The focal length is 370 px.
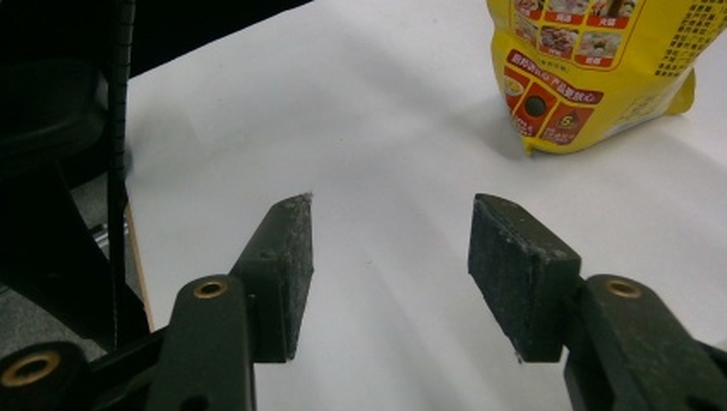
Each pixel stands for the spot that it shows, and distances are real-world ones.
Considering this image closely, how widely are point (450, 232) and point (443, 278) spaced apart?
26 mm

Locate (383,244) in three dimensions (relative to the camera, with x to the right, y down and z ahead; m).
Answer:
(0.011, 0.020, 0.196)

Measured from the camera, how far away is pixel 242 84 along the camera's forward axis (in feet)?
0.992

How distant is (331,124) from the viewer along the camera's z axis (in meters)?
0.256

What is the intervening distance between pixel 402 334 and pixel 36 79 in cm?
26.1

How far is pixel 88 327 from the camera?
34.9 centimetres

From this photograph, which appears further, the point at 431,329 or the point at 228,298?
the point at 431,329

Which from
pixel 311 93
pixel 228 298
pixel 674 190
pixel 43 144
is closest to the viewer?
pixel 228 298

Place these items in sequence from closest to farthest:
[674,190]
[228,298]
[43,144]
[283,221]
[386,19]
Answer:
1. [228,298]
2. [283,221]
3. [674,190]
4. [43,144]
5. [386,19]

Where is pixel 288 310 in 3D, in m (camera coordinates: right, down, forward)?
(-0.015, 0.021, 0.075)

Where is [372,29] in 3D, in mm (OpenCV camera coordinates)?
(9, -149, 315)

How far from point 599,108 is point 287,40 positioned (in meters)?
0.259

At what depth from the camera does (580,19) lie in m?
0.149

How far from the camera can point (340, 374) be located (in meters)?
0.162

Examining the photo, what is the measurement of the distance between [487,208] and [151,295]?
0.191 meters

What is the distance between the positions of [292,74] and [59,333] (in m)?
1.055

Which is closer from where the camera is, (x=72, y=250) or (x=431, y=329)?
(x=431, y=329)

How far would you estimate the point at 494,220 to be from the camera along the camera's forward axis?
0.294 ft

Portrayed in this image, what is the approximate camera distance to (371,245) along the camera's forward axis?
0.643 feet

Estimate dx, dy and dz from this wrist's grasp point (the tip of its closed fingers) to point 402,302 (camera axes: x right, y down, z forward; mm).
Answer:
(10, 39, 63)

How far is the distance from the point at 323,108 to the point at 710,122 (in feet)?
0.752

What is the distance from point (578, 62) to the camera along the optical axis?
0.158 meters

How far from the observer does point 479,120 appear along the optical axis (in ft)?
0.767

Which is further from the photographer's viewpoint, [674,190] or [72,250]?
[72,250]

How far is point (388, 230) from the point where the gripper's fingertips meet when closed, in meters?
0.088

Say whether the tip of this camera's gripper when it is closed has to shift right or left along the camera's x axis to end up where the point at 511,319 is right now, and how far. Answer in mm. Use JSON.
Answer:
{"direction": "right", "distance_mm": 24}

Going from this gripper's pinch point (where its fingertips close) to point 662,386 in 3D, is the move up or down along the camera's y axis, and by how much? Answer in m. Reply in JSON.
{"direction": "down", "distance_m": 0.017}
